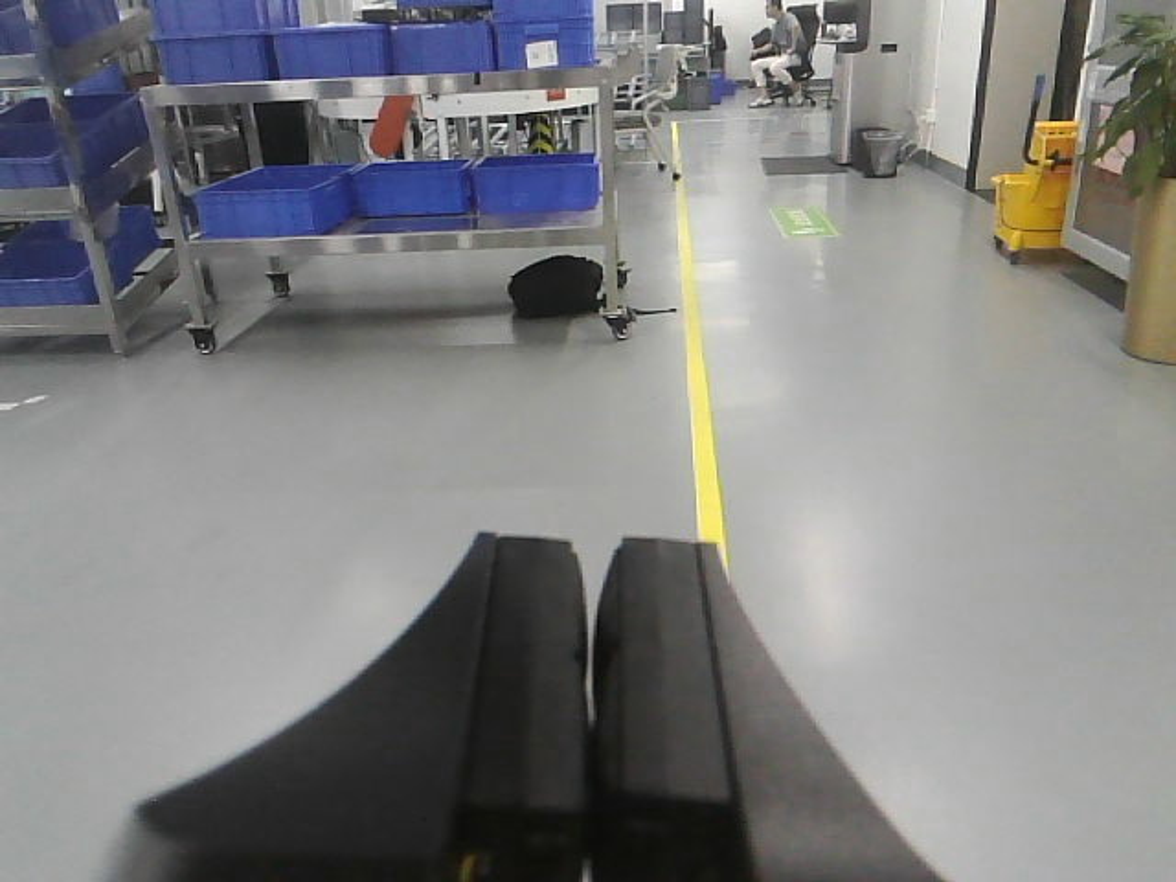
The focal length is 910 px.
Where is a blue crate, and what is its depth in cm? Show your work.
Position in the image: (276, 201)
Endpoints: (197, 204), (351, 198)
Size in pixels = √((351 - 197)² + (204 - 198)²) = 154 px
Actual size ≈ 51.3 cm
Distance from the camera = focal length · actual size / size in pixels = 910 · 51.3 / 154 = 303.1 cm
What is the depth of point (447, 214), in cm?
327.5
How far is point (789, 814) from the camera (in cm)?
7.1
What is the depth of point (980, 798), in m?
1.205
